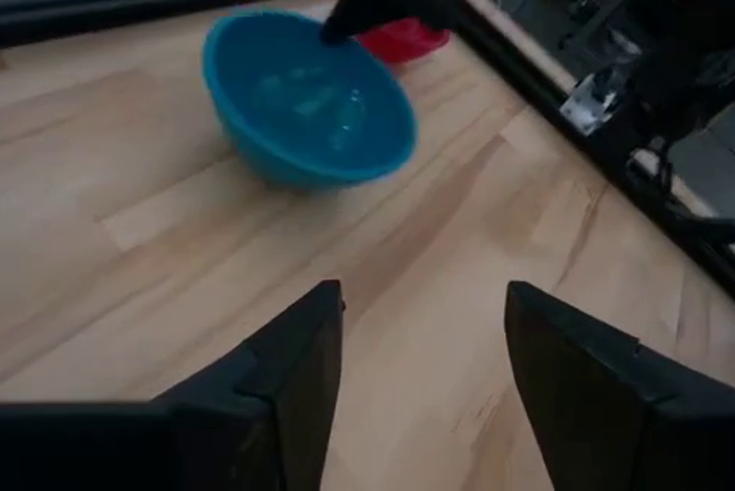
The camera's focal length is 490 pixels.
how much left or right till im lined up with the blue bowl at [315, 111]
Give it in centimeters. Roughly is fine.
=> left: 7 centimetres
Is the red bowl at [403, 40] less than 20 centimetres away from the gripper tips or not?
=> no
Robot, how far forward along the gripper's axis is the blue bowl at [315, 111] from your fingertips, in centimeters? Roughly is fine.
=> 28 centimetres
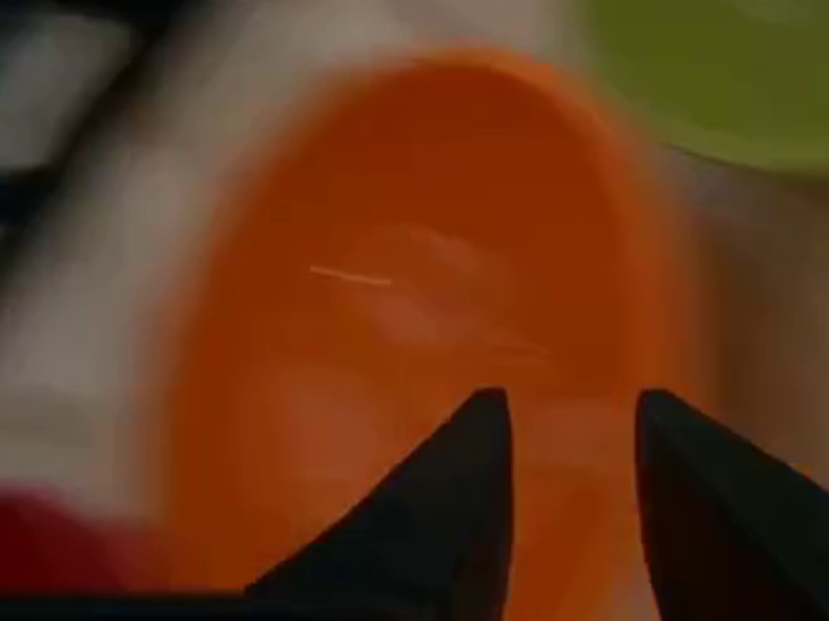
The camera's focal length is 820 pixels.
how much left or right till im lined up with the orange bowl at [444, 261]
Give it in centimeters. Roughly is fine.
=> left: 3 centimetres
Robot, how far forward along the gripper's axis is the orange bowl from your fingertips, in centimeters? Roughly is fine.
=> 21 centimetres
